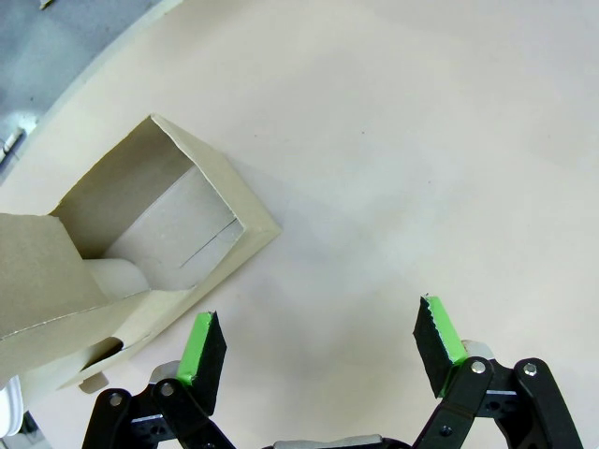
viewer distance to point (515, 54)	22cm.
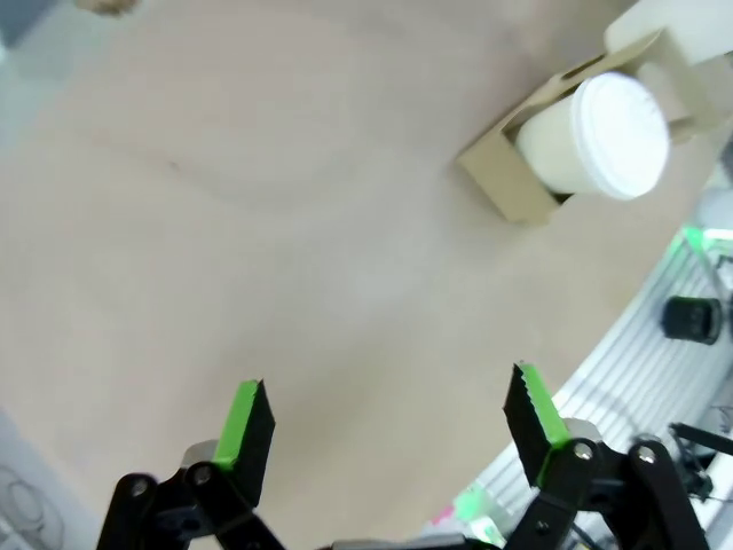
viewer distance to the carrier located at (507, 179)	35cm.
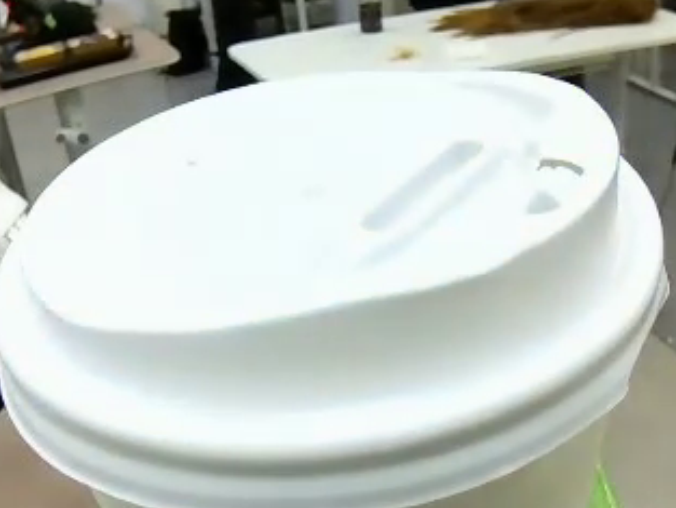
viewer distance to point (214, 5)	413cm.
